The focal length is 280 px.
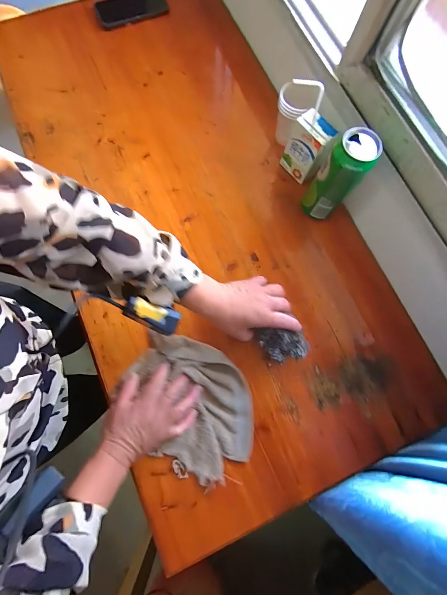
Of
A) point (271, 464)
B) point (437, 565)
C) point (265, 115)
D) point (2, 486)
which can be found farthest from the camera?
point (265, 115)

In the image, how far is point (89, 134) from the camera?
554 millimetres

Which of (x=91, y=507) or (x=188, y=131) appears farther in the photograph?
(x=188, y=131)

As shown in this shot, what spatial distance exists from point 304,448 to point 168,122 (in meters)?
0.666

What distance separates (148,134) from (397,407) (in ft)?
2.256

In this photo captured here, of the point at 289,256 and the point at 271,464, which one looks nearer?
the point at 271,464

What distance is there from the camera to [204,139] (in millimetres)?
577

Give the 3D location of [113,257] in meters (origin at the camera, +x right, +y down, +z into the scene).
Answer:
(-0.115, -0.043, 0.285)

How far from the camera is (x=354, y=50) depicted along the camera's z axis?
413 millimetres

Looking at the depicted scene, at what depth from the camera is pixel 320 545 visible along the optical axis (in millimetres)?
1111

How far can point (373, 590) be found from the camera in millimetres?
475

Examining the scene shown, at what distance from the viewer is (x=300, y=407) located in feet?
1.543

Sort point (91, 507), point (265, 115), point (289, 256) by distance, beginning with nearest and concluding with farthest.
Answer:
point (91, 507), point (289, 256), point (265, 115)

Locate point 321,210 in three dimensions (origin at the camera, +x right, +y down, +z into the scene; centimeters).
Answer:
(17.5, -15.9, 49.8)

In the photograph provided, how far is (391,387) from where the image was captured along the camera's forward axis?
18.72 inches

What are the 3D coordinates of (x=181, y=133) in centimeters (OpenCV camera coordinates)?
(-8.8, -34.2, 56.3)

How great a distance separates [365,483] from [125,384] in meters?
0.386

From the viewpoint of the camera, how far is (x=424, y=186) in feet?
1.314

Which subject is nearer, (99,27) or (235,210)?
(235,210)

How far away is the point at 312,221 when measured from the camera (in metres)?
0.548

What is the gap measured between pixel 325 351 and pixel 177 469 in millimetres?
311

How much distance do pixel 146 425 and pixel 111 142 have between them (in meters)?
0.539

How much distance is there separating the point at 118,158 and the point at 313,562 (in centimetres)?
148.1
